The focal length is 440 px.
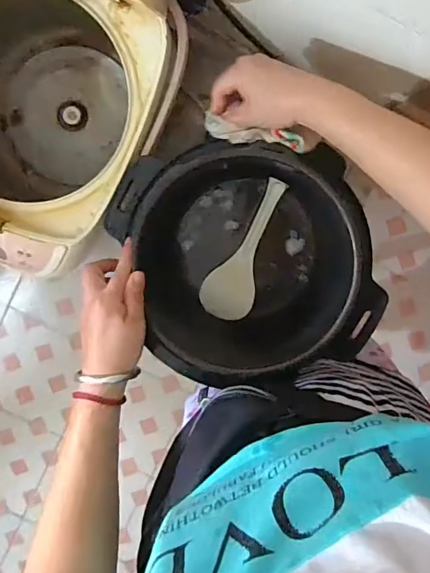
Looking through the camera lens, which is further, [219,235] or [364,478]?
[219,235]

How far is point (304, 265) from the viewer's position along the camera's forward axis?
0.572 metres

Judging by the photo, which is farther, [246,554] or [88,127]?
[88,127]

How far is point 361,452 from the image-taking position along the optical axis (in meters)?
0.296

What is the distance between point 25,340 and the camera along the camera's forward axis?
1.494 meters

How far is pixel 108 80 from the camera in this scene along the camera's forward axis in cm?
58.9

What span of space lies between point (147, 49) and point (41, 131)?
257 mm

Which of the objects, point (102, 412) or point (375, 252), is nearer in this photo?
point (102, 412)

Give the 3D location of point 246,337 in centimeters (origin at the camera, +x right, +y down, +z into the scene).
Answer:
(4.3, 6.4, 59.2)

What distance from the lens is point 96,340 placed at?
44.6cm

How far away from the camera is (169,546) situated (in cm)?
30.9

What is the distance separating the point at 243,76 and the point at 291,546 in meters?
0.373

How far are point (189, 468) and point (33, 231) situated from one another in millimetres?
296

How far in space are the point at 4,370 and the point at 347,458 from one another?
4.736 ft

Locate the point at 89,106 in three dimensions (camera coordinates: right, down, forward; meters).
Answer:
(-0.169, -0.247, 0.600)

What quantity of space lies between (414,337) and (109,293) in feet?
3.815

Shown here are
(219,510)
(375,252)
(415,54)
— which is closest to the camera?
(219,510)

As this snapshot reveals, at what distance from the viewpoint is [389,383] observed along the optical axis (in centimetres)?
57.0

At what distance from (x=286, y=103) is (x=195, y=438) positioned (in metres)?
0.325

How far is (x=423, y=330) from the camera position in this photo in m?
1.325

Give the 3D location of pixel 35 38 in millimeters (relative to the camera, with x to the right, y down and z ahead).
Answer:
(-235, -330, 581)

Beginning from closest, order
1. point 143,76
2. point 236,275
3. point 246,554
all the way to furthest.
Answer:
point 246,554 < point 143,76 < point 236,275

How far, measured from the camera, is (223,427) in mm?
405
